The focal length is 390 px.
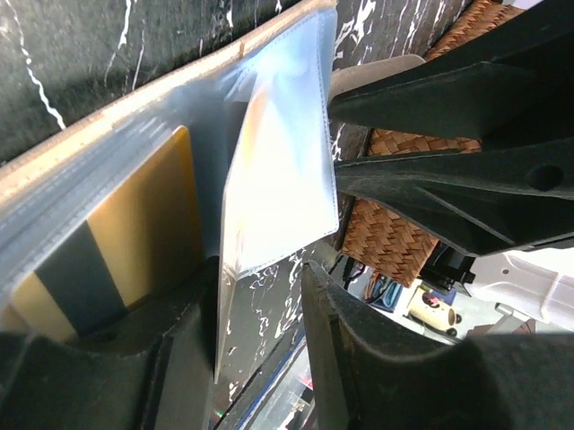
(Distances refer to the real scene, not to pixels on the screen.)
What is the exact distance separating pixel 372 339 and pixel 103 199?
64 mm

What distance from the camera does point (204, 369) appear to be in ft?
0.35

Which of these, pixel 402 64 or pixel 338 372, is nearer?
pixel 338 372

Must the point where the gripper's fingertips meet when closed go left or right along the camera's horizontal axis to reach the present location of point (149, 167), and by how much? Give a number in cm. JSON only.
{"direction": "left", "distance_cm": 2.4}

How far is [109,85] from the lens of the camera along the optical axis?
3.12 inches

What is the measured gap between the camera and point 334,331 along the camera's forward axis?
0.08 metres

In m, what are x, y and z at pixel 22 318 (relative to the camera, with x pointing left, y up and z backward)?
(0.054, -0.021, -0.076)

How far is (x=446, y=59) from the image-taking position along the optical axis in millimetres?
151

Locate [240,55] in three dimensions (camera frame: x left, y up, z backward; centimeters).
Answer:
(1.3, 4.5, -11.0)

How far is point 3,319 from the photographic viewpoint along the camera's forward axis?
0.234 ft

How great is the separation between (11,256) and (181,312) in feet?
0.12

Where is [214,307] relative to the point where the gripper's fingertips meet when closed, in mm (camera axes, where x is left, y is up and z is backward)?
(13, -11, 23)

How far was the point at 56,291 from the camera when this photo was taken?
0.08 m

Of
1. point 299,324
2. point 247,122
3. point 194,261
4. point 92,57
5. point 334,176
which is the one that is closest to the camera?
point 92,57

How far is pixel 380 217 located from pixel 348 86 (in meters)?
0.19

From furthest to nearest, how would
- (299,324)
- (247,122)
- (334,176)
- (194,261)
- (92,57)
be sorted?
(299,324) > (334,176) > (194,261) > (247,122) > (92,57)

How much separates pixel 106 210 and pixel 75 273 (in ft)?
0.05

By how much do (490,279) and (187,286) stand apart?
458mm

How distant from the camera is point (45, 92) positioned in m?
0.07

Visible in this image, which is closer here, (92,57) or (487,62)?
(92,57)

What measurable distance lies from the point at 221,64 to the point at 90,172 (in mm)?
47

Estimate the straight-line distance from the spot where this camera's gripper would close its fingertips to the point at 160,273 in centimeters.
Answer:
4.3

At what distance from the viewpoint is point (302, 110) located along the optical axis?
13.6 cm

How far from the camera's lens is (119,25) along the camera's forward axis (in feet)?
0.25

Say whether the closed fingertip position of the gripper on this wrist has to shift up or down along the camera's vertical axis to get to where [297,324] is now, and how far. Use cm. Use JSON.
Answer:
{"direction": "down", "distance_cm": 10.0}

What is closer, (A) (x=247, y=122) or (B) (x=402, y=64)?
(A) (x=247, y=122)

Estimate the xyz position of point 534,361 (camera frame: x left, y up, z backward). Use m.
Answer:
(-0.021, -0.012, -0.033)
